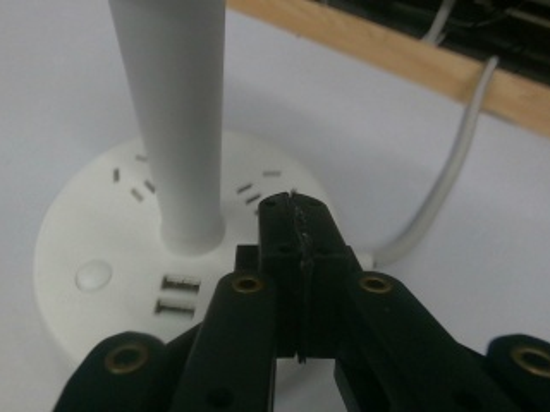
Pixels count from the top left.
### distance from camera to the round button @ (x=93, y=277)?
4.9 inches.

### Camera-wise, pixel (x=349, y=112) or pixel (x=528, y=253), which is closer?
Pixel (x=528, y=253).

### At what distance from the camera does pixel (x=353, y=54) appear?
12.6 inches.

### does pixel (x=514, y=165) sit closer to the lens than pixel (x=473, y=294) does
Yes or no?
No.

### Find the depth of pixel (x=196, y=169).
4.1 inches.

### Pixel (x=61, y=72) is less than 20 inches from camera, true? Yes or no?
Yes.

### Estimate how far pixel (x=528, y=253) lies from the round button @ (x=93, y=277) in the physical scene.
7.8 inches.

